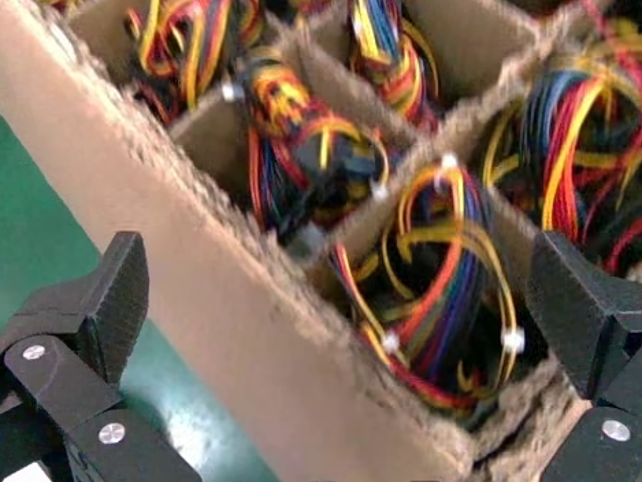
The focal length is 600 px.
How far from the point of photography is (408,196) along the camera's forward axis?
0.25m

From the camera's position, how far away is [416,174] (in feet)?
0.82

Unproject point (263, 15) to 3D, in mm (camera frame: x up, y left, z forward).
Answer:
(110, 28, 285)

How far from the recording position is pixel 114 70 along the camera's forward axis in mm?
324

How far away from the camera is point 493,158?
0.901 ft

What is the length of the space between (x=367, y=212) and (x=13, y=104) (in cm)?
26.0

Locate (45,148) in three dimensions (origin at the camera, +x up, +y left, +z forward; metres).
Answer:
(0.056, 0.167, 0.353)

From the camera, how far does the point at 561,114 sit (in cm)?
23.8

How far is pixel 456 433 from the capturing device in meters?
0.19

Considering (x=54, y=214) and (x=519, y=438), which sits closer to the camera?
(x=519, y=438)

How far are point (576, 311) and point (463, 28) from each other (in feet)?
0.73

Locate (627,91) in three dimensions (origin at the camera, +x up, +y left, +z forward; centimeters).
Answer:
(6.1, -12.5, 24.6)

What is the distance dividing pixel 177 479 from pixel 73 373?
1.16 inches

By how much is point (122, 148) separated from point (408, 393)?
0.16m

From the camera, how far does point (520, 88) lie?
27.0 centimetres

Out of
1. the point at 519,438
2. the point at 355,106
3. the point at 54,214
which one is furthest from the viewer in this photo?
the point at 54,214

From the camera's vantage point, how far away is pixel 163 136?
0.846ft

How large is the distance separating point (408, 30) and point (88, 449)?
0.971ft

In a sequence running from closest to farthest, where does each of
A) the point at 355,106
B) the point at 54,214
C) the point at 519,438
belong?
the point at 519,438, the point at 355,106, the point at 54,214

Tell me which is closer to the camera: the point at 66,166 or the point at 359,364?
the point at 359,364

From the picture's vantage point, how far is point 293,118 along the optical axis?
226mm

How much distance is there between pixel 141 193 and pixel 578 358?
0.661 ft

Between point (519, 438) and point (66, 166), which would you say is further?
point (66, 166)
